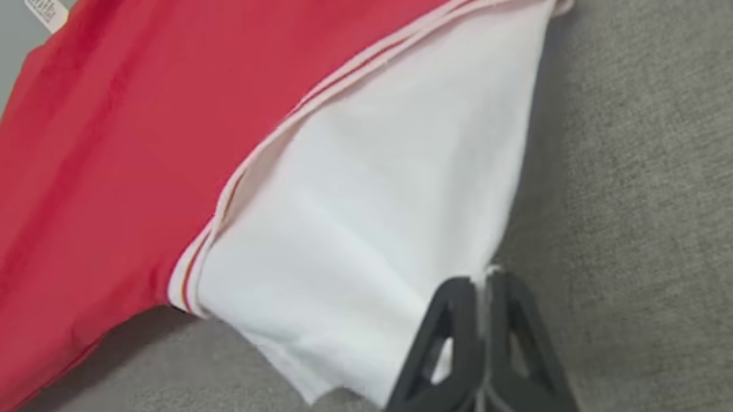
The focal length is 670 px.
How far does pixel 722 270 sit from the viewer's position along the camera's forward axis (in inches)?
4.70

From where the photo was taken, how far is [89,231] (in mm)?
316

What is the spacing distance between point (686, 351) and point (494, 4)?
10.0cm

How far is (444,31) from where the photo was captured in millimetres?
180

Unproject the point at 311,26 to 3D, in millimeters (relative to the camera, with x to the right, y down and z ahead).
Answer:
(-18, -61, 232)

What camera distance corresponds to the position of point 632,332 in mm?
129

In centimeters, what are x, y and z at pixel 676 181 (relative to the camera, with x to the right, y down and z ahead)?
(6.3, -0.5, 13.0)

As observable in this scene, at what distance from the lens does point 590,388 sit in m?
0.13

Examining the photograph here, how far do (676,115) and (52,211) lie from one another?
1.012 ft

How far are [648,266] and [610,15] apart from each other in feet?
0.21

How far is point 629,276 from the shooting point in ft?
0.43

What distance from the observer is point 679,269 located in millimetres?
125

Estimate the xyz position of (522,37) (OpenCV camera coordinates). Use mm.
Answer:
(39, -42, 164)

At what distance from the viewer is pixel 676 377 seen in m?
0.12

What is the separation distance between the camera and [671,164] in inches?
5.20
